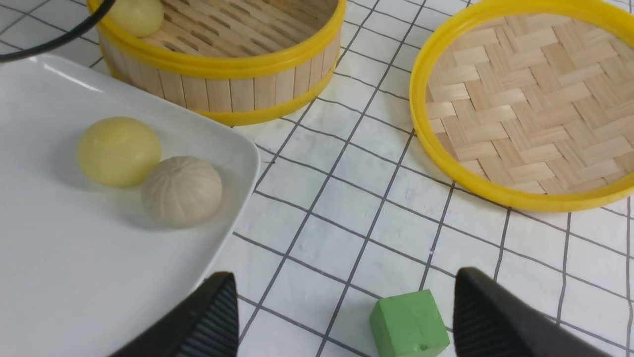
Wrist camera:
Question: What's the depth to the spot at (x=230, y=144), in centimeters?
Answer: 35.2

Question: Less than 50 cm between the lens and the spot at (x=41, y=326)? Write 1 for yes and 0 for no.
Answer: 1

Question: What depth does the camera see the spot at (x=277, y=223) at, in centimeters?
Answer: 33.6

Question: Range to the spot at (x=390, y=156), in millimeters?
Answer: 387

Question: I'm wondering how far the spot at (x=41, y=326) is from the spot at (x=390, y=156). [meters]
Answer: 0.277

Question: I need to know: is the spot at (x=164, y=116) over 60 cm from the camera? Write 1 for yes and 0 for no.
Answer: 0

